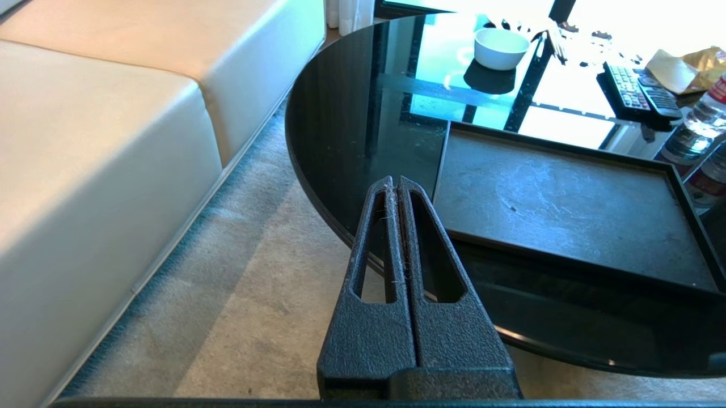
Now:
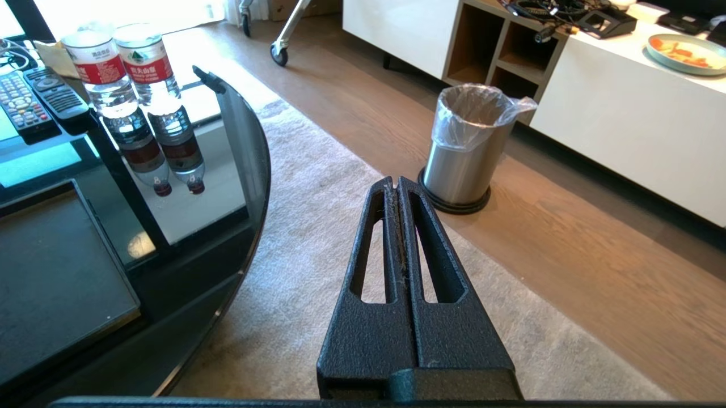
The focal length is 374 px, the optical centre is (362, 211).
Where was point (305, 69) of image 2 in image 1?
hidden
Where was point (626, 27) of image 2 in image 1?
out of view
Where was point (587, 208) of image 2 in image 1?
hidden
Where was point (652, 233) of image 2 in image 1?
out of view
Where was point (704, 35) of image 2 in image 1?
out of view
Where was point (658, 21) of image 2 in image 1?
out of view
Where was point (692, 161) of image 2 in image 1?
out of view
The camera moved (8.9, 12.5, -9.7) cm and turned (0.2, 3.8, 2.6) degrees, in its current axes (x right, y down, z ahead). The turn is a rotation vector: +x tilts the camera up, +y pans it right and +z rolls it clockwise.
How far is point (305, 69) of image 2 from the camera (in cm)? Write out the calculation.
Same point in image 1: hidden, so can't triangulate
Estimated depth ~ 167.5 cm
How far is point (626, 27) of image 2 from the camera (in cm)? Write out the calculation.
Same point in image 1: out of view, so can't triangulate
Estimated depth ~ 100.7 cm
